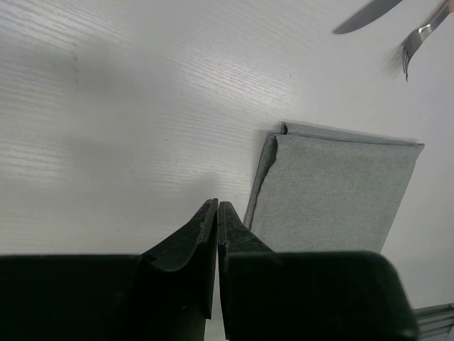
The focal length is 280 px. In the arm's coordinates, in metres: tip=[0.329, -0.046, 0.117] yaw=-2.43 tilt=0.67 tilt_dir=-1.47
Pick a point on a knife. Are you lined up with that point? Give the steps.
Knife: at (374, 10)
Where the gripper would land, going straight down: (170, 154)
Gap right in the image ≈ 0.215 m
Gap up in the image ≈ 0.126 m
Image right, in the arm's axes = (cos(yaw), sin(yaw)) = (cos(-2.43), sin(-2.43)) = (-0.757, -0.653)
Image up, in the arm's axes = (-sin(yaw), cos(yaw)) = (0.653, -0.757)
Move = gap right × image right + gap up × image up = 0.215 × (-0.757, -0.653) + 0.126 × (0.653, -0.757) = (-0.080, -0.236) m
New position = tip + move = (0.329, -0.046) + (-0.080, -0.236) = (0.249, -0.282) m
Distance to move = √((-0.080)² + (-0.236)²) = 0.249 m
Lined up (within 0.02 m)? 0.249 ≥ 0.02, so no
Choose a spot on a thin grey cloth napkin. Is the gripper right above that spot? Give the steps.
Thin grey cloth napkin: at (328, 188)
Where the gripper would land, going straight down: (170, 154)
Gap right in the image ≈ 0.190 m
Gap up in the image ≈ -0.066 m
Image right, in the arm's axes = (cos(yaw), sin(yaw)) = (cos(-2.43), sin(-2.43)) = (-0.757, -0.653)
Image up, in the arm's axes = (-sin(yaw), cos(yaw)) = (0.653, -0.757)
Move = gap right × image right + gap up × image up = 0.190 × (-0.757, -0.653) + (-0.066) × (0.653, -0.757) = (-0.187, -0.074) m
New position = tip + move = (0.329, -0.046) + (-0.187, -0.074) = (0.142, -0.120) m
Distance to move = √((-0.187)² + (-0.074)²) = 0.201 m
Lined up (within 0.02 m)? 0.201 ≥ 0.02, so no
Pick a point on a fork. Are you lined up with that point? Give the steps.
Fork: at (415, 39)
Where the gripper would land, going straight down: (170, 154)
Gap right in the image ≈ 0.287 m
Gap up in the image ≈ 0.103 m
Image right, in the arm's axes = (cos(yaw), sin(yaw)) = (cos(-2.43), sin(-2.43)) = (-0.757, -0.653)
Image up, in the arm's axes = (-sin(yaw), cos(yaw)) = (0.653, -0.757)
Move = gap right × image right + gap up × image up = 0.287 × (-0.757, -0.653) + 0.103 × (0.653, -0.757) = (-0.150, -0.265) m
New position = tip + move = (0.329, -0.046) + (-0.150, -0.265) = (0.179, -0.311) m
Distance to move = √((-0.150)² + (-0.265)²) = 0.305 m
Lined up (within 0.02 m)? 0.305 ≥ 0.02, so no
